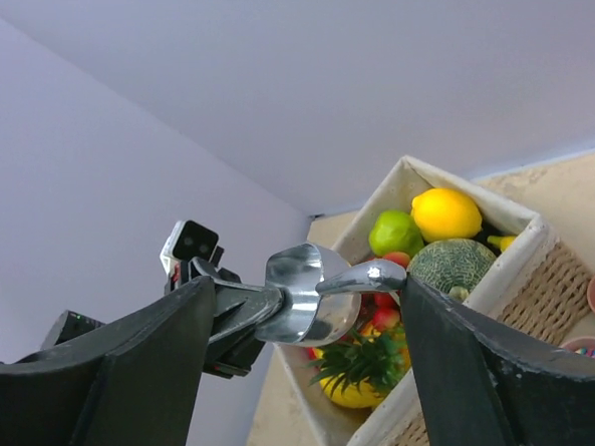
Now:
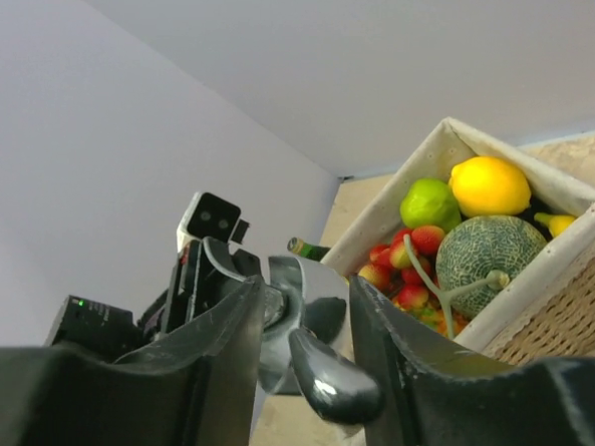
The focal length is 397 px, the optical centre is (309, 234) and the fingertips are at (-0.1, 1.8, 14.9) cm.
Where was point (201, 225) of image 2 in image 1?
[184, 249]
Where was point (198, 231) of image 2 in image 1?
[182, 255]
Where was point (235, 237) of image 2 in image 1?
[213, 260]
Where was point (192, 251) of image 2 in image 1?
[182, 269]
